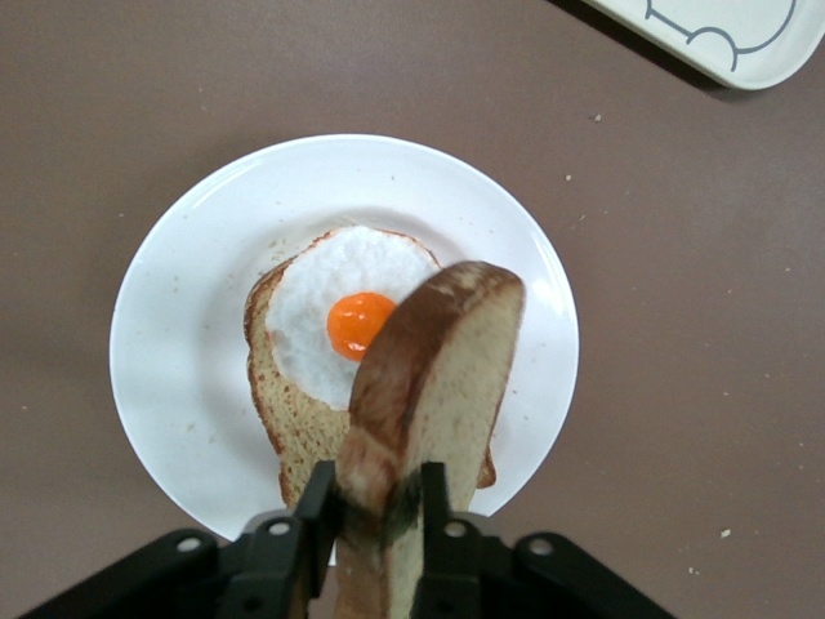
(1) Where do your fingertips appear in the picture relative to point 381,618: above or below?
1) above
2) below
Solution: 1
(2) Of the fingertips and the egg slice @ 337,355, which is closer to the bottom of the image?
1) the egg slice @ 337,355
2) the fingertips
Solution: 2
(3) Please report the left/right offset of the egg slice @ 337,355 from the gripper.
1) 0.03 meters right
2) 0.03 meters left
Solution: 2
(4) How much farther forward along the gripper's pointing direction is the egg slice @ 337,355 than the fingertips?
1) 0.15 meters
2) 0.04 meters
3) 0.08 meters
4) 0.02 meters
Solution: 3
